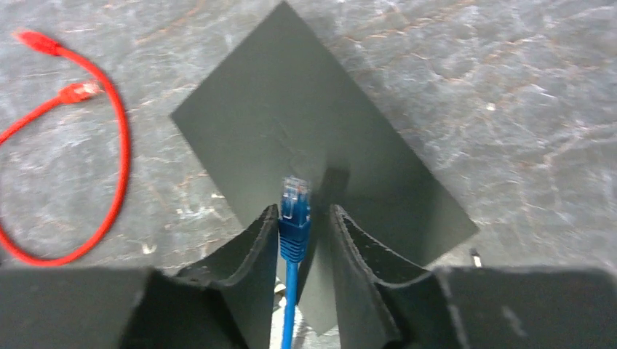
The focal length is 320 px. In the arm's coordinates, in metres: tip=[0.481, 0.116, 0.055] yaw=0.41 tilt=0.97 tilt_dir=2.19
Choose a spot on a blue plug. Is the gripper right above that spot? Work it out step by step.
Blue plug: pixel (295, 211)
Where the gripper would land: (304, 211)
Gap right in the image ~ -0.001 m
Gap up in the image ~ 0.001 m
Image right, in the arm's axes = (cos(yaw), sin(yaw)) = (cos(0.41), sin(0.41)) = (0.917, 0.399)
Image up, in the arm's axes = (-sin(yaw), cos(yaw)) = (-0.399, 0.917)
Move = gap right * image right + gap up * image up = -0.001 * (0.917, 0.399) + 0.001 * (-0.399, 0.917) = (-0.001, 0.001) m
New position = tip + move = (0.481, 0.116) + (-0.001, 0.001) = (0.480, 0.117) m
Length of the move = sqrt((-0.001)**2 + 0.001**2) = 0.001 m
Lined up (within 0.02 m)? 0.001 < 0.02, so yes
